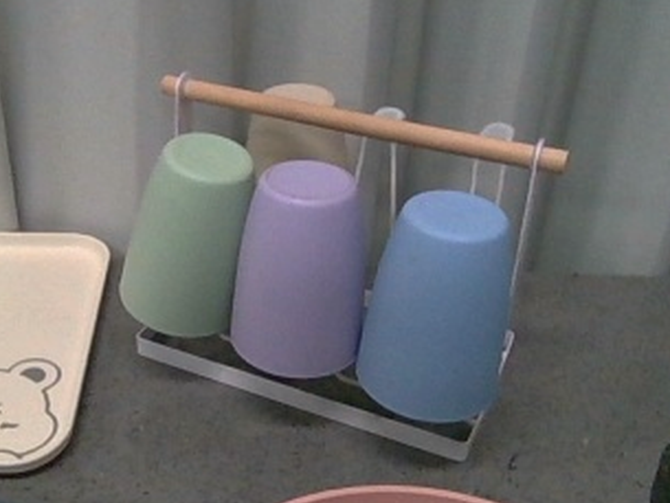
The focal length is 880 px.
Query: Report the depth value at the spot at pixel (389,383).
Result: The depth of the spot at pixel (389,383) is 19 inches.
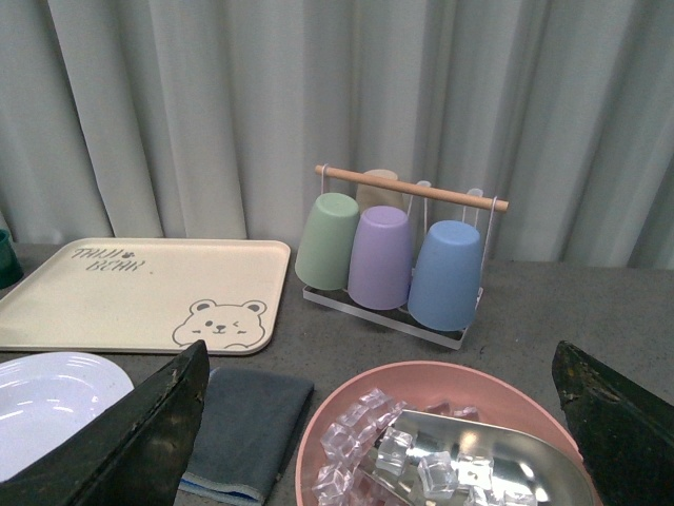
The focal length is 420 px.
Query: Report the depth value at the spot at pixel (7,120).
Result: The depth of the spot at pixel (7,120) is 24 inches.
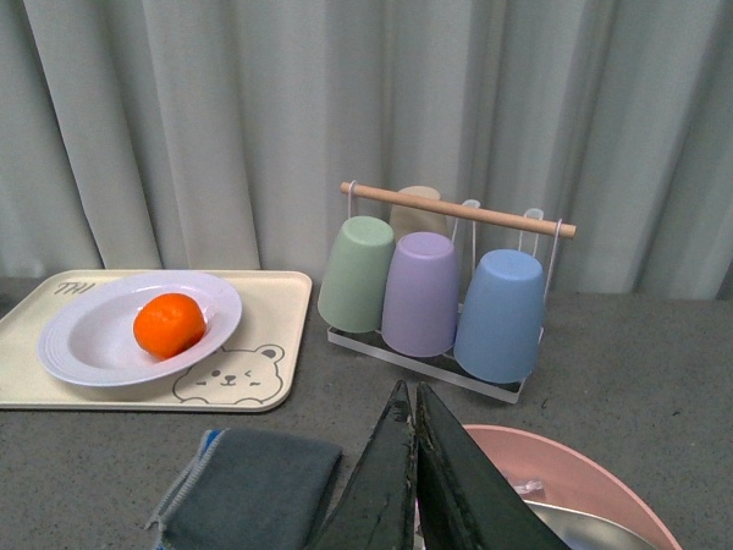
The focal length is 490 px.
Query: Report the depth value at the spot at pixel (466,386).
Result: The depth of the spot at pixel (466,386) is 21 inches.
